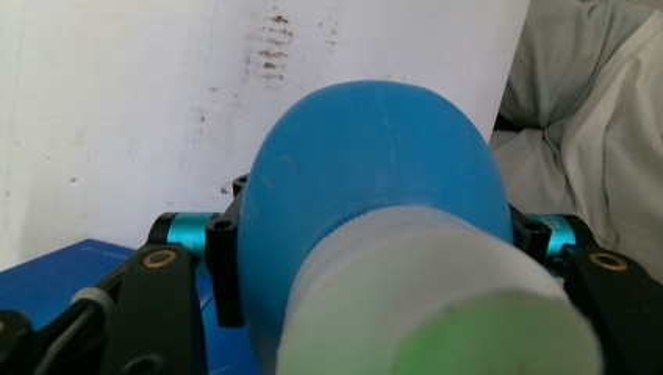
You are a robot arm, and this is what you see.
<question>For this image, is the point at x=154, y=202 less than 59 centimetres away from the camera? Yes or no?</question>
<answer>yes</answer>
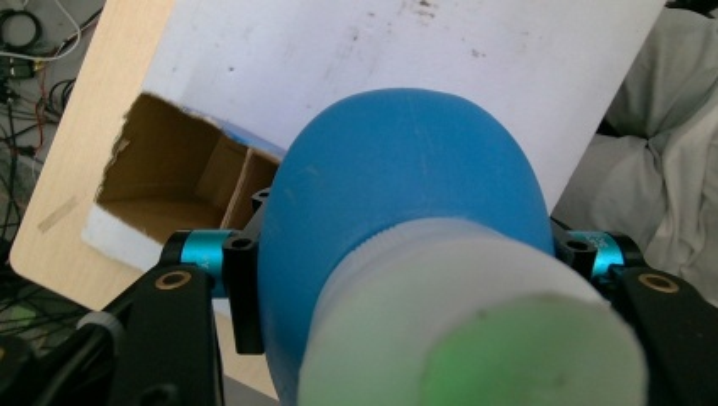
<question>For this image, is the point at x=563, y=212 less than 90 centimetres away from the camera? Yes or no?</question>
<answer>yes</answer>
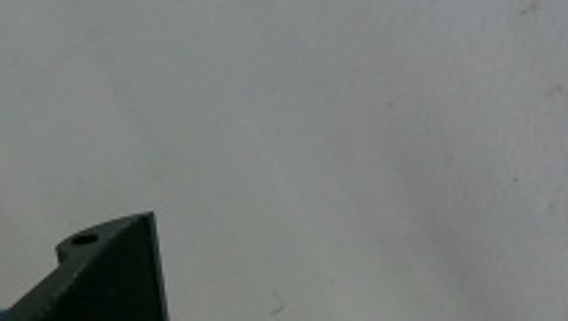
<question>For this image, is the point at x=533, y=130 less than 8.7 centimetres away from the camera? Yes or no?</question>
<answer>no</answer>
